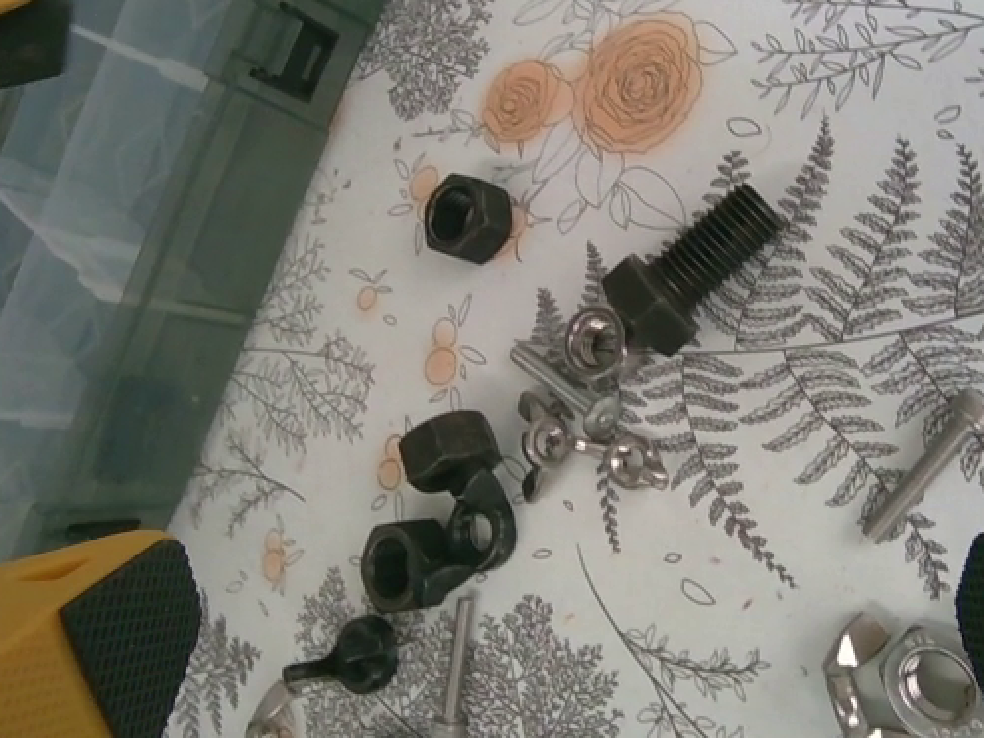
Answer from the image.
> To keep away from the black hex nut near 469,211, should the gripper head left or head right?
Right.
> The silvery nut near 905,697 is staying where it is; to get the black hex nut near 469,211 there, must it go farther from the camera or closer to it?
Closer.
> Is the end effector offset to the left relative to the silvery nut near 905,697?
Yes.
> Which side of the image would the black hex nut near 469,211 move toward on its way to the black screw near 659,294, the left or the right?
Right.
